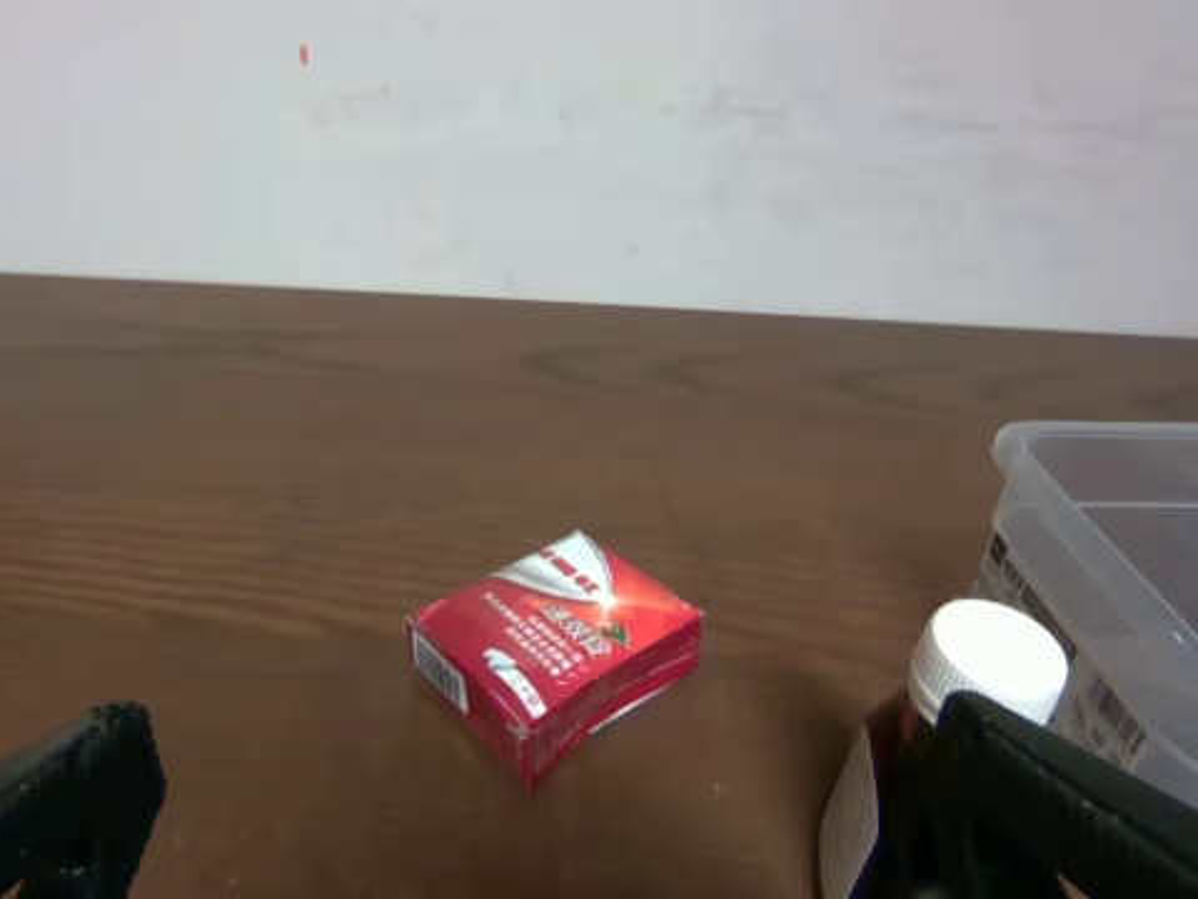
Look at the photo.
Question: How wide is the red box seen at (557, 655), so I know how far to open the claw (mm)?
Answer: 86

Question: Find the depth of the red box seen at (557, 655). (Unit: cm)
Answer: 27.5

